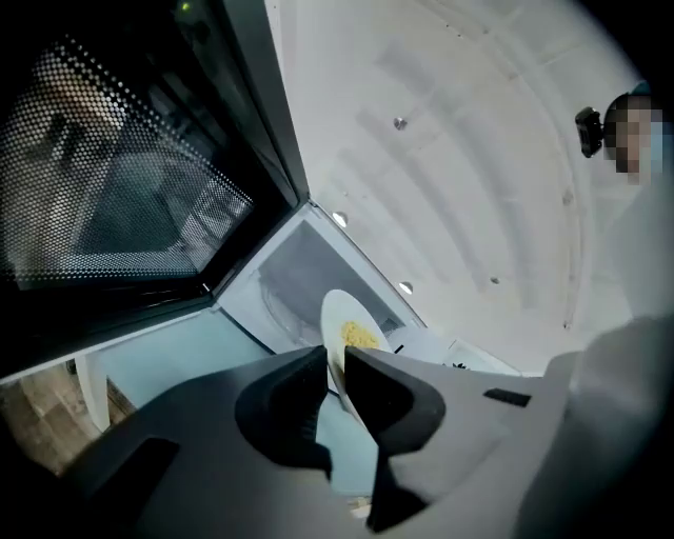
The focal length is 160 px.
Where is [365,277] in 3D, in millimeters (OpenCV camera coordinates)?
(50, 14, 266)

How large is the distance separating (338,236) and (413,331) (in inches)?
9.52

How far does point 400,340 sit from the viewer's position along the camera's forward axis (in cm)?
29.5

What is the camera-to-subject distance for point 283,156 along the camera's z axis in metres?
0.11

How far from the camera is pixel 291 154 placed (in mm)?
113

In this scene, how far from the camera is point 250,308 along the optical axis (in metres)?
0.26

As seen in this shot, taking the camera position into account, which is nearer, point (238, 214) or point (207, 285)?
point (238, 214)

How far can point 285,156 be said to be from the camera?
0.361 feet

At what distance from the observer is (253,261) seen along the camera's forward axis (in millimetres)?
229

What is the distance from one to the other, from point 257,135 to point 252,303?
264mm

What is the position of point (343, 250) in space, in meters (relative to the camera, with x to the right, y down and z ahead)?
(0.012, -0.031, 0.254)

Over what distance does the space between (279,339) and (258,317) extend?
54 millimetres

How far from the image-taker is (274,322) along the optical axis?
0.28 m

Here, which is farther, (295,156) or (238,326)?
(238,326)

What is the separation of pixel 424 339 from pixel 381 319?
11.0cm

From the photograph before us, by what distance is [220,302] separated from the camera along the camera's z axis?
0.751 feet

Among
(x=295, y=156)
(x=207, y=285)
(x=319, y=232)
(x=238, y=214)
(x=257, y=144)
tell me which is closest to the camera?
(x=257, y=144)
